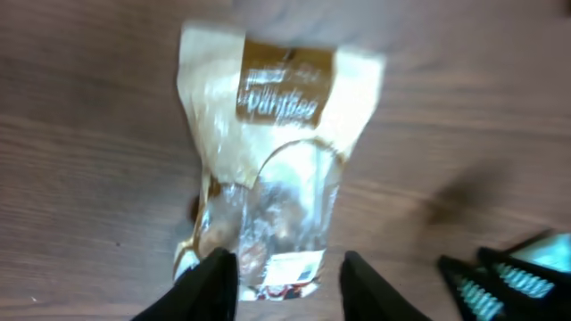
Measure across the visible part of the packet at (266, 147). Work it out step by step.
True span ≈ 20.9 cm
Edge pixels: (242, 300), (283, 47)
Span in the image = √((283 - 242)² + (300 - 47)²) = 256 px
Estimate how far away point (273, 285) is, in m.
0.252
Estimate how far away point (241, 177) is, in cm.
21.6
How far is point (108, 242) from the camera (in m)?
0.246
